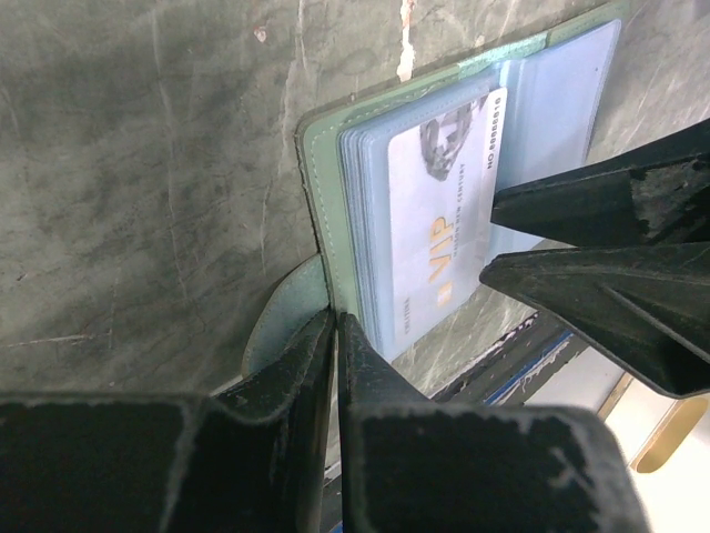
What's the 3D distance the point at (509, 90) to the point at (189, 154)? A rough figure will do. Reply in plain English. The Euclidean distance from the point at (509, 90) to the point at (189, 154) measures 110 mm.
Where along the depth axis is the point at (666, 272), counting from the camera? A rough figure will do. Reply in plain English. The estimated depth of the point at (666, 272) from the camera is 121 mm.
how far is it the point at (659, 469) to the point at (666, 272)
A rough figure will do. Reply in plain English. The direct distance between the point at (659, 469) and the point at (666, 272) works out to 1071 mm.
